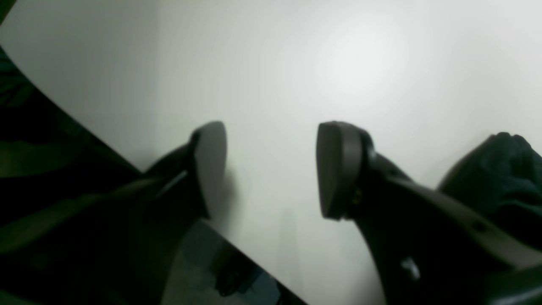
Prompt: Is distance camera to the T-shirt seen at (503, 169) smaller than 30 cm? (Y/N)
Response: Y.

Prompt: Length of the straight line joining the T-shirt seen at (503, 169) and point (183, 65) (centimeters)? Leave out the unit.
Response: 29.0

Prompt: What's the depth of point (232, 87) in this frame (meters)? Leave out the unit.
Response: 0.196

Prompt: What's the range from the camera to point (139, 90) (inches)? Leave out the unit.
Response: 7.5

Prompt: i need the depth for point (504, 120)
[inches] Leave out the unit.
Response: 8.4

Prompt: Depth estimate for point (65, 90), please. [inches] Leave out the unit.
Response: 7.4

